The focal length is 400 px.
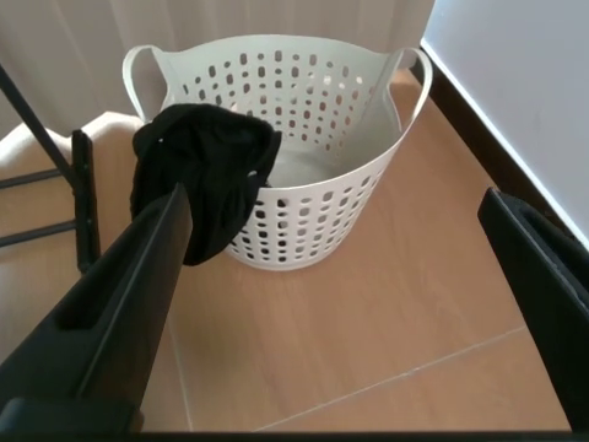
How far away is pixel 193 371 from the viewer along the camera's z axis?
0.73 meters

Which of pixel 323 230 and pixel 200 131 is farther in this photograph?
pixel 323 230

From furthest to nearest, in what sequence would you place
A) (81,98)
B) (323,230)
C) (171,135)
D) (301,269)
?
(81,98) → (301,269) → (323,230) → (171,135)

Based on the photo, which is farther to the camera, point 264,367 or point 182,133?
point 264,367

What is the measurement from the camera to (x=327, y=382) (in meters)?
0.73

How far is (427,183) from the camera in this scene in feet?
3.29

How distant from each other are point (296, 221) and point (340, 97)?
0.33 metres

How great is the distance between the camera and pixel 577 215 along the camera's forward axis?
81.6cm

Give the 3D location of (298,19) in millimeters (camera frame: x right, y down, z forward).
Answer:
(12, -498, 982)

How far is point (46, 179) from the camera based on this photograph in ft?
3.17

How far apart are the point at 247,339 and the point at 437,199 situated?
0.56m

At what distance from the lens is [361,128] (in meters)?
0.82

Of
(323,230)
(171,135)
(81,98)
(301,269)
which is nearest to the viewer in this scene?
(171,135)

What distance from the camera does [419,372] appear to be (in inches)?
29.40

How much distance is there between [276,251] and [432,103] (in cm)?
73.7

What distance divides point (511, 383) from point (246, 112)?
76.8cm

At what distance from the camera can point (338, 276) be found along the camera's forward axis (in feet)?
2.78

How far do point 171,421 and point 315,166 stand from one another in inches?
24.24

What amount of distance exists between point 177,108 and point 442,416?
0.68m

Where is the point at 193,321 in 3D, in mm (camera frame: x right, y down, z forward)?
(-196, 196, 787)

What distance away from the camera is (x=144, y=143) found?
549 millimetres

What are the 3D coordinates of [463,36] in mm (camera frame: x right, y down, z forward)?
(431, -471, 998)
